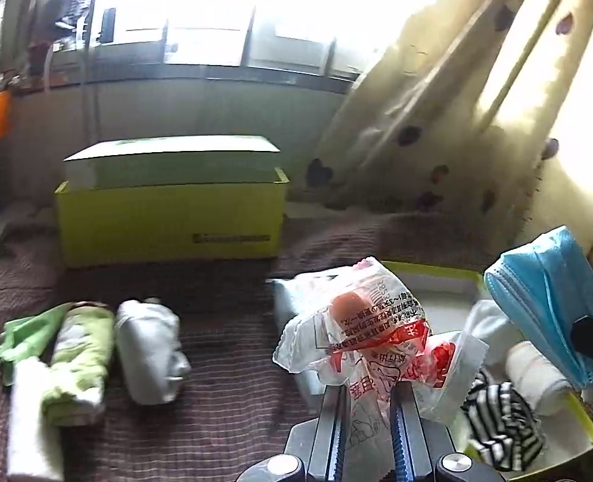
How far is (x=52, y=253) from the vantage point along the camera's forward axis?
0.404 metres

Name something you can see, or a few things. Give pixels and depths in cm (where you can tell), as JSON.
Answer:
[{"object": "heart-print curtain", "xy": [576, 79], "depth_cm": 50.3}, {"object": "white towel", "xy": [30, 437]}, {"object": "crumpled plastic bag", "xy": [361, 330], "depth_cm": 10.9}, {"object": "green cloth", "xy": [75, 371], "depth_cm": 22.6}, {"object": "yellow-green box", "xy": [170, 222], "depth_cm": 40.1}]

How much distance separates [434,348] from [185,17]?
62.1 centimetres

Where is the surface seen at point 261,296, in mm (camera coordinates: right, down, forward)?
(-37, 58, 387)

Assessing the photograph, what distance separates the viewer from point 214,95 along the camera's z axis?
0.566 metres

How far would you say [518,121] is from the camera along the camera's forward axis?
1.992 ft

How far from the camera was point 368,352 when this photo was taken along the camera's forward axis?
0.108 metres

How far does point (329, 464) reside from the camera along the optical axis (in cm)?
7.4

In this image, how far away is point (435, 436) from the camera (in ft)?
0.259

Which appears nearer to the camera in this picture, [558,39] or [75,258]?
[75,258]

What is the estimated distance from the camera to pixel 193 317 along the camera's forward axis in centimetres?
34.7

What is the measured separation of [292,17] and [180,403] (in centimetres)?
59.1

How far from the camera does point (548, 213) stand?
740 mm

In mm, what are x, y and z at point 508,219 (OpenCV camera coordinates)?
(505, -68, 782)

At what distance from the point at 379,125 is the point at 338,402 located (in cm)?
56.3

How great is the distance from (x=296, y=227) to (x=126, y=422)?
34.1cm

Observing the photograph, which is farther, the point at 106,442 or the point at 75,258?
the point at 75,258

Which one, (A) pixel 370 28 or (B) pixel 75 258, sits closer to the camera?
(B) pixel 75 258
